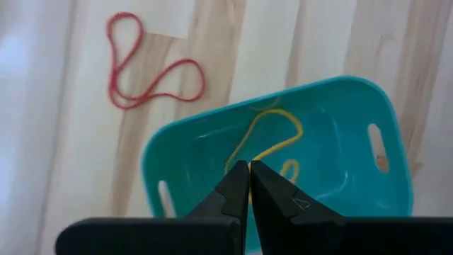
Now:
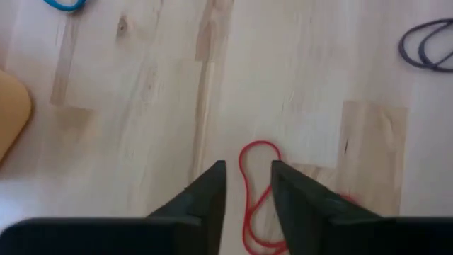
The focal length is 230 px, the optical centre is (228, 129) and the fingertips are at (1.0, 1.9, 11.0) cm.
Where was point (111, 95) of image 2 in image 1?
out of view
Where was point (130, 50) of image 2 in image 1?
out of view
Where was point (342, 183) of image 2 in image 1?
[191, 51]
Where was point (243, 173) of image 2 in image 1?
[111, 39]
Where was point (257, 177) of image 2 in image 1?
[123, 44]
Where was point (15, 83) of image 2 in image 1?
out of view
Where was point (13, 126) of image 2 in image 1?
out of view
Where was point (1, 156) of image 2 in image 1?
out of view
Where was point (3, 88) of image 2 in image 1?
out of view
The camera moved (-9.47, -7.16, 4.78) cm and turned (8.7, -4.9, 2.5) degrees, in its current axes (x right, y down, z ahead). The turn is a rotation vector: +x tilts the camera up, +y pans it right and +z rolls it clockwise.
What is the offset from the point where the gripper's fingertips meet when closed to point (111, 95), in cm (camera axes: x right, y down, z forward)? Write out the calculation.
In image 1: out of view, so can't triangulate
Depth by eye ~ 17.3 cm
Right of the camera = (x - centre x) * depth / focal length = (111 - 228) * 17.3 / 230 = -8.8 cm
Down from the camera = (y - centre y) * depth / focal length = (95 - 129) * 17.3 / 230 = -2.6 cm
From the fingertips = (right, down, depth) - fingertips = (-8.8, -2.6, 17.3) - (1.0, 1.9, 11.0) = (-9.8, -4.5, 6.3) cm
Would closing now pinch that exact spot? no
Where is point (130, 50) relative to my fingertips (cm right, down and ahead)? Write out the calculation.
In image 1: out of view, so can't triangulate
Depth by eye ~ 17.5 cm
Right of the camera = (x - centre x) * depth / focal length = (130 - 228) * 17.5 / 230 = -7.5 cm
Down from the camera = (y - centre y) * depth / focal length = (50 - 129) * 17.5 / 230 = -6.0 cm
From the fingertips = (right, down, depth) - fingertips = (-7.5, -6.0, 17.5) - (1.0, 1.9, 11.0) = (-8.5, -7.9, 6.5) cm
Would closing now pinch that exact spot? no
